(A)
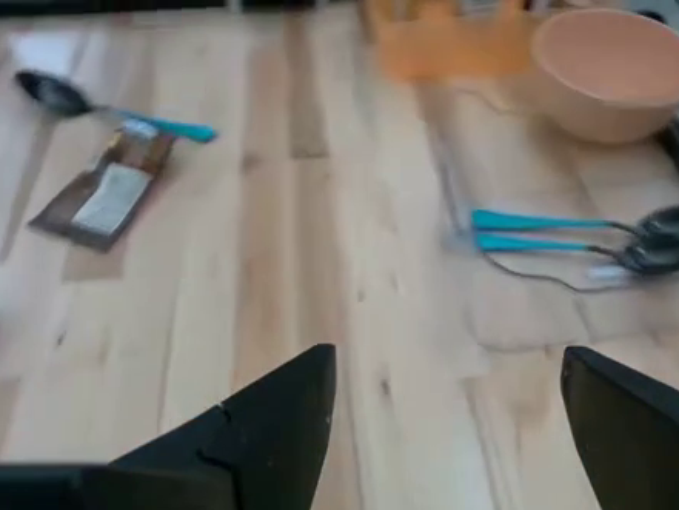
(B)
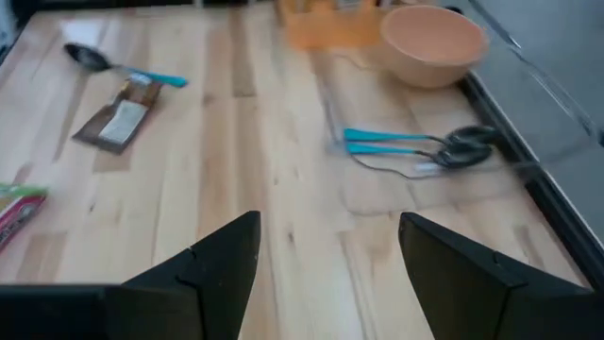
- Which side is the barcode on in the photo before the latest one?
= left
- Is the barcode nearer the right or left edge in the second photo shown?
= left
